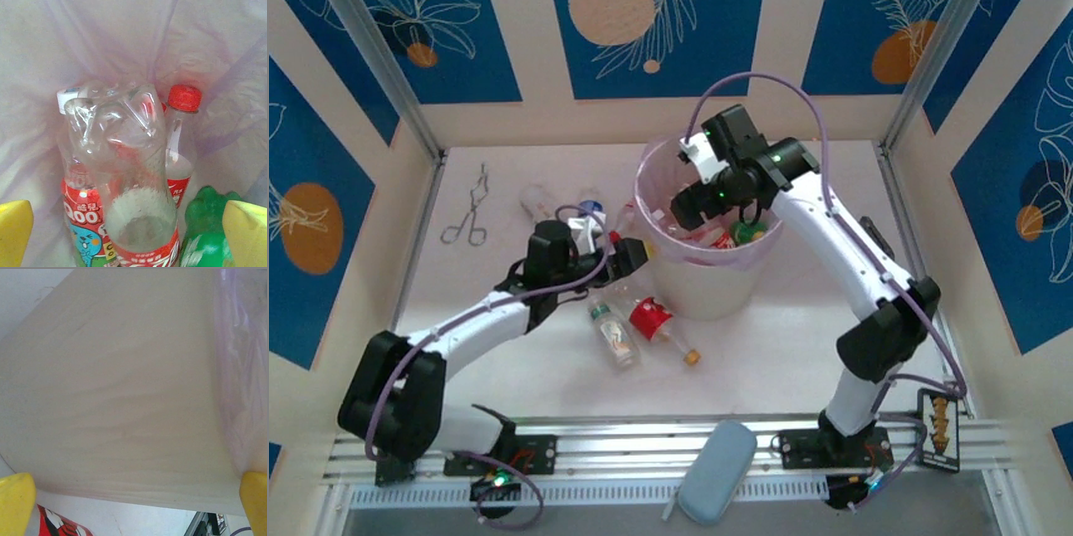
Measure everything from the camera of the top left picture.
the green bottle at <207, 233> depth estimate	17.8 cm
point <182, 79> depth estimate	19.1 cm
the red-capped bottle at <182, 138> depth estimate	23.3 cm
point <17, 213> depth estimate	8.1 cm
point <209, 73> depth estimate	17.5 cm
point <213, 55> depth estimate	15.6 cm
